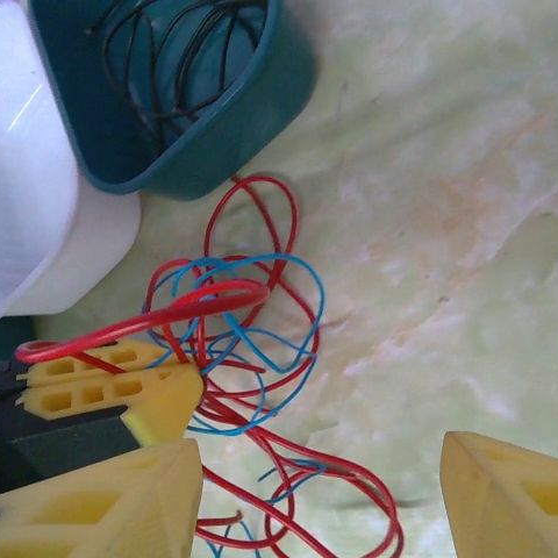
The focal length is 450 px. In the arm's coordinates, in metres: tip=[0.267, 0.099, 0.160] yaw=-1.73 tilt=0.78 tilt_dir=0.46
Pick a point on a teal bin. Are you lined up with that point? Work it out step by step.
Teal bin: pixel (271, 74)
Where the gripper would land, going straight down: (472, 397)
Error right in the image ≈ -0.077 m
Error up in the image ≈ 0.168 m
Image right, in the arm's axes = (cos(yaw), sin(yaw)) = (cos(-1.73), sin(-1.73)) = (-0.159, -0.987)
Image up, in the arm's axes = (-sin(yaw), cos(yaw)) = (0.987, -0.159)
Move = error right × image right + error up × image up = -0.077 × (-0.159, -0.987) + 0.168 × (0.987, -0.159) = (0.178, 0.049) m
Goal = tip + move = (0.267, 0.099) + (0.178, 0.049) = (0.445, 0.148) m
Distance to move = √(0.178² + 0.049²) = 0.185 m
Lined up (within 0.02 m)? 0.185 ≥ 0.02, so no
